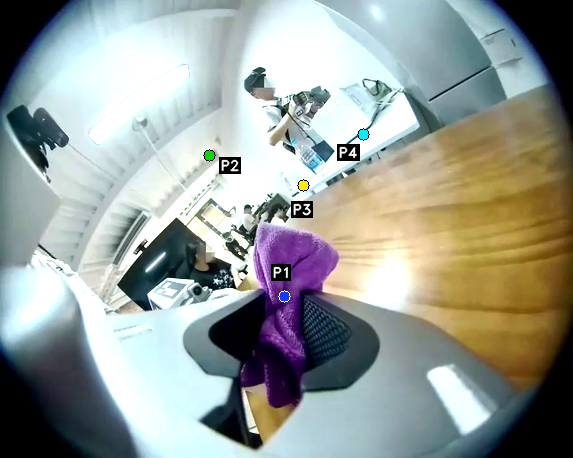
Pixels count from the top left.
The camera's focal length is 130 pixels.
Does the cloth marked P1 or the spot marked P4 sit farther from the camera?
spot marked P4
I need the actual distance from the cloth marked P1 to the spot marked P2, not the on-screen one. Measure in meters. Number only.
4.42
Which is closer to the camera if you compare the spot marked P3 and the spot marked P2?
spot marked P3
